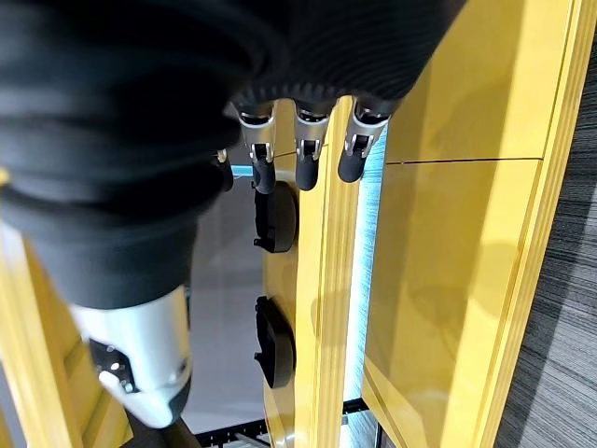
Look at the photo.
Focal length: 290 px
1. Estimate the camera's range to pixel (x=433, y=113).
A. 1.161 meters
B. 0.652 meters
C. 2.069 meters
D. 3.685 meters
B
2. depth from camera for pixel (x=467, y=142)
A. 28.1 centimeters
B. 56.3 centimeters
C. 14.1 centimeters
B
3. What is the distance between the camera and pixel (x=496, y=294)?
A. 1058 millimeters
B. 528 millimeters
B
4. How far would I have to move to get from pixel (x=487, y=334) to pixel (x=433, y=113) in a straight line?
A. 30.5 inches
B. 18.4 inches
B
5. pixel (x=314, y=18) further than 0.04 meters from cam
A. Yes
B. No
A
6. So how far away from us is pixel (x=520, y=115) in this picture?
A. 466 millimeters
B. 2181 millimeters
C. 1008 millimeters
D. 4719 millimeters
A
